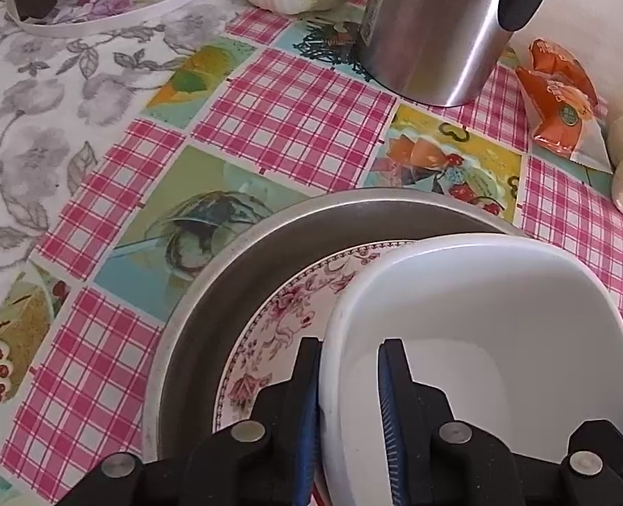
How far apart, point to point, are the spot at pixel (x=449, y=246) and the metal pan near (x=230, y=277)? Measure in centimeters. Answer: Best guess: 9.9 cm.
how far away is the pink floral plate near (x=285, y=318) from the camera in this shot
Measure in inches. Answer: The camera is 7.4 in from the pink floral plate near (x=285, y=318).
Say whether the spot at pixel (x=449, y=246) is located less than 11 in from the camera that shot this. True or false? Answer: True
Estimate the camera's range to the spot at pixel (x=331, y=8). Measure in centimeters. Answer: 36.1 cm.
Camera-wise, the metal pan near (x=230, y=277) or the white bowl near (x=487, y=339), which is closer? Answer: The white bowl is nearer.
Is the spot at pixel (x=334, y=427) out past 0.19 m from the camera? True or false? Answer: False
